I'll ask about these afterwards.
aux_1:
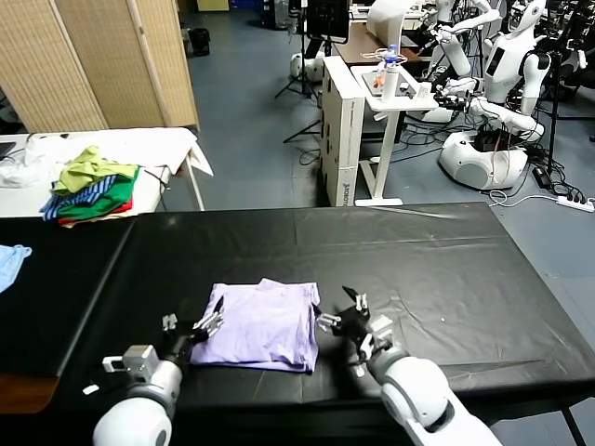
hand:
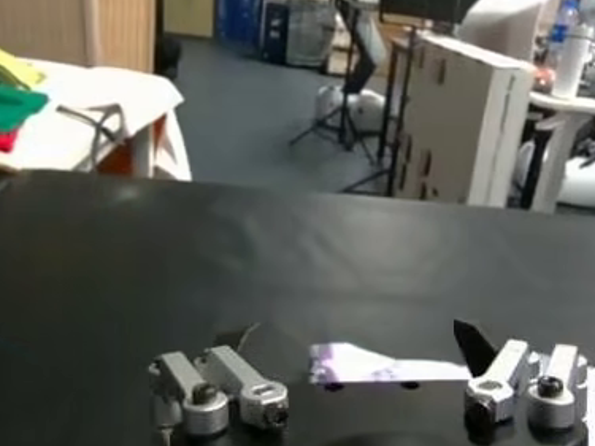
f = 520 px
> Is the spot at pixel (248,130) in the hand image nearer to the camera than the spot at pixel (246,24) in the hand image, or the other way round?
Going with the spot at pixel (248,130) in the hand image.
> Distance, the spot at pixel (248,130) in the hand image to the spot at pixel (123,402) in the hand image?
Looks like 347.3 centimeters.
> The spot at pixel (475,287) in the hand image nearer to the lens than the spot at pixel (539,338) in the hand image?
nope
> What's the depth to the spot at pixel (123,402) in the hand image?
Looks like 30.6 centimeters.
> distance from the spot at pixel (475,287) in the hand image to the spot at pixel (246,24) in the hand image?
The distance is about 693.5 centimeters.
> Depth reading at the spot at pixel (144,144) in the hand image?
112.4 centimeters or so.
